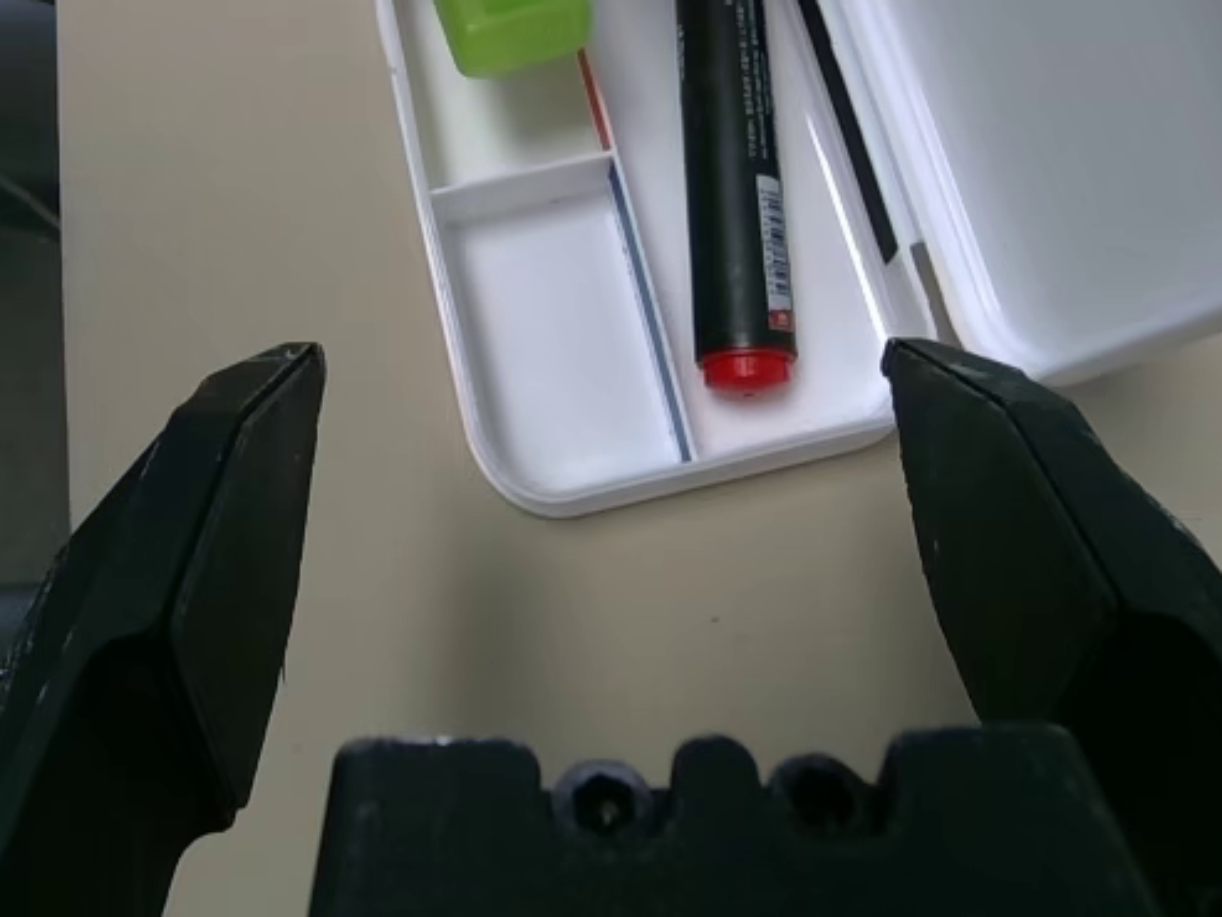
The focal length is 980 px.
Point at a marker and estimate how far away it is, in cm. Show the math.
Position in the image: (747, 348)
Edge pixels: (683, 103), (770, 98)
Size in the image = √((770 - 683)² + (103 - 98)²) = 87 px
Real size ≈ 1.6 cm
Depth = focal length · real size / size in the image = 980 · 1.6 / 87 = 18.0 cm
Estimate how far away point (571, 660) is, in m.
0.171
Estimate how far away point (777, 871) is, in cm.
5.6
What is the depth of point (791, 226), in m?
0.187
